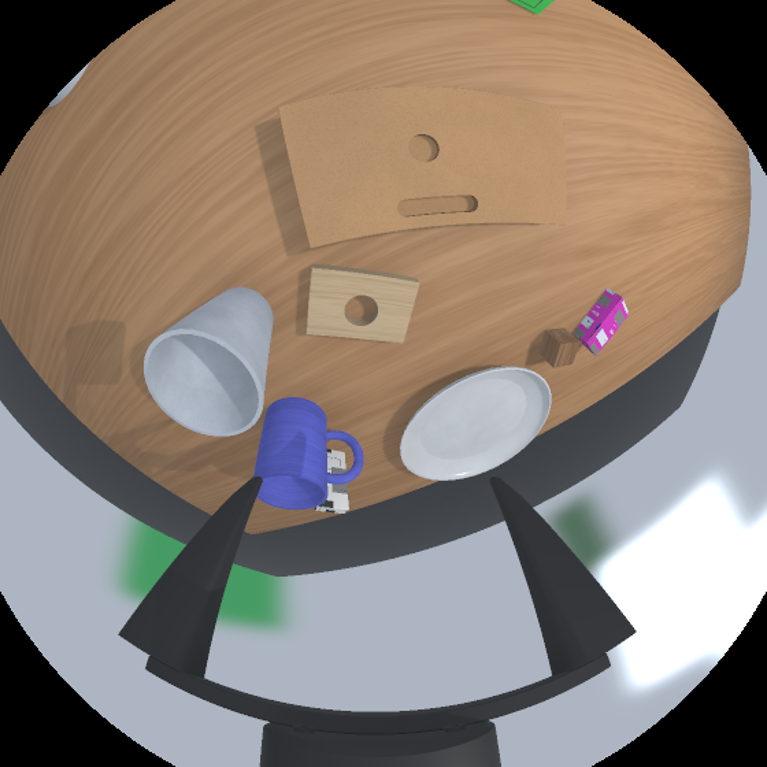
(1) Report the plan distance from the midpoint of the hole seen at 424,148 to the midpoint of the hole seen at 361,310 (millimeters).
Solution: 131
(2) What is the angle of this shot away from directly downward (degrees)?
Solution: 40
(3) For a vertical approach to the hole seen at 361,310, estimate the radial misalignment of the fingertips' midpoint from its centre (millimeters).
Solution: 23
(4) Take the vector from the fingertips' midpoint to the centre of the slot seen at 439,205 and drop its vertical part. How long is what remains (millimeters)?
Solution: 121
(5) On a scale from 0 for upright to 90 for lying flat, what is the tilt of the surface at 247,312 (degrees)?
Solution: 7
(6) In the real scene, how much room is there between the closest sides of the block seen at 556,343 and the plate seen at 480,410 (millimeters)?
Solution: 17
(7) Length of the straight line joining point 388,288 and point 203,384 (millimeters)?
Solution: 160
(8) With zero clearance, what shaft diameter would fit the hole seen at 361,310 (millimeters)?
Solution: 27
